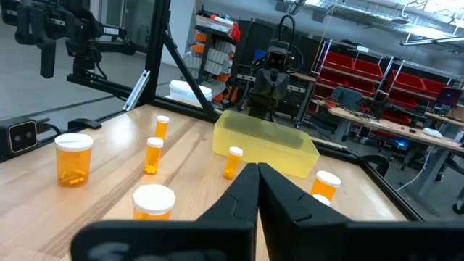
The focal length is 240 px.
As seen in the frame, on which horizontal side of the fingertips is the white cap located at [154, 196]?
left

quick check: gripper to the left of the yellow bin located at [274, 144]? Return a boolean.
true

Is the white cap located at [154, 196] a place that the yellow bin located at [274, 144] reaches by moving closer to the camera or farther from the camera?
closer

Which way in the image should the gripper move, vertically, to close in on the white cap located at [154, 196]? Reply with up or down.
down

